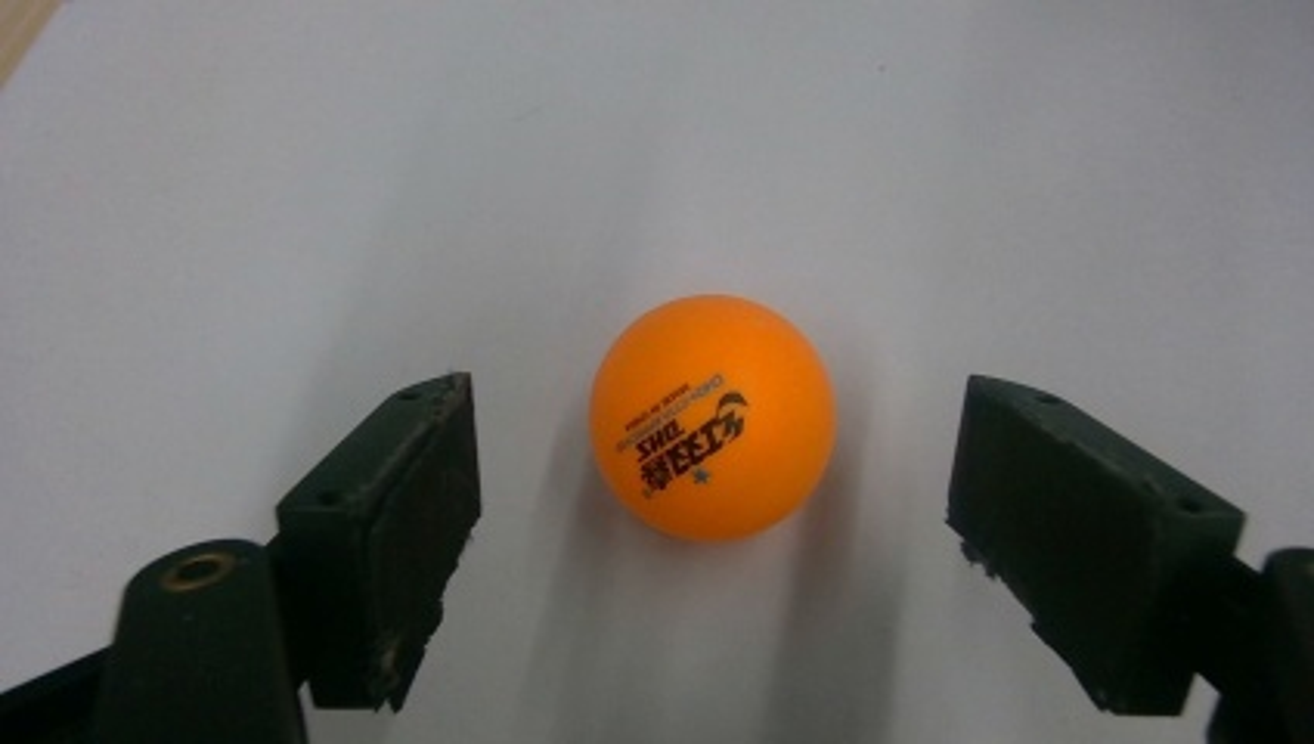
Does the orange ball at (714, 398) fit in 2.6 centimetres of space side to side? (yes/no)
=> no
